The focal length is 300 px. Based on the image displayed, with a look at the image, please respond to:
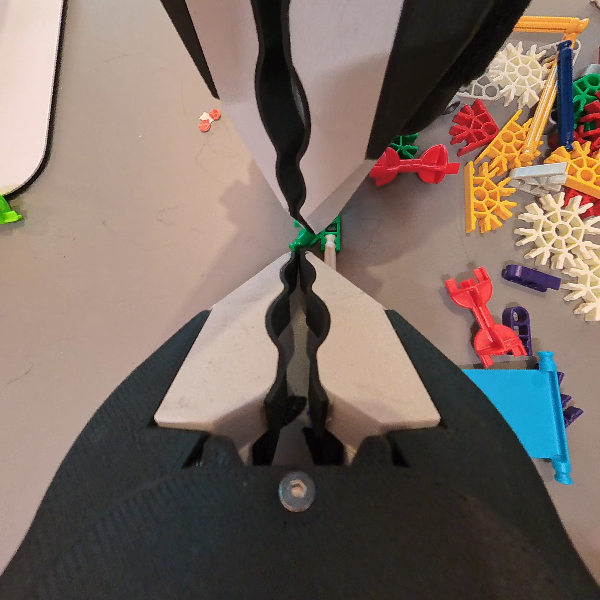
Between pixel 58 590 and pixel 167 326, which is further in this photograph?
pixel 167 326

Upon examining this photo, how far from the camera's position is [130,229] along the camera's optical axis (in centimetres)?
15.4

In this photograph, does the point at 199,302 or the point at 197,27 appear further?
the point at 199,302

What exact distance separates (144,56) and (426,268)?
199 mm

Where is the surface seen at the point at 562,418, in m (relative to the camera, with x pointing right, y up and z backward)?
(0.116, -0.052, -0.134)

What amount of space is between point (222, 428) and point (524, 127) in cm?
20.3

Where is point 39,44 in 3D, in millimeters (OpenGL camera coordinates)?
(-148, 146, -161)

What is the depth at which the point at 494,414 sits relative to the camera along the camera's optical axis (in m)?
0.07

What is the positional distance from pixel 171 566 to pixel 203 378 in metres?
0.04

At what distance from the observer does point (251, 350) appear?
8.1 cm

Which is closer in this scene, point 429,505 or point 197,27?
point 429,505

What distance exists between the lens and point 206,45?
0.08 metres

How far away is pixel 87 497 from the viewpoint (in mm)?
54

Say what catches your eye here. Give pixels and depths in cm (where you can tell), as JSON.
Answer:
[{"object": "blue panel", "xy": [520, 413], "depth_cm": 14.0}, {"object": "grey table", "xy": [119, 314], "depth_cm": 15.0}, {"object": "red rod", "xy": [415, 165], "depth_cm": 14.7}, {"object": "white rod", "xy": [329, 256]}]

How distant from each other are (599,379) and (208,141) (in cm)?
23.4

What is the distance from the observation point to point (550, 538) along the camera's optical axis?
0.162 ft

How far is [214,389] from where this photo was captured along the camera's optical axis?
0.235 feet

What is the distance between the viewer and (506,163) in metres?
0.15
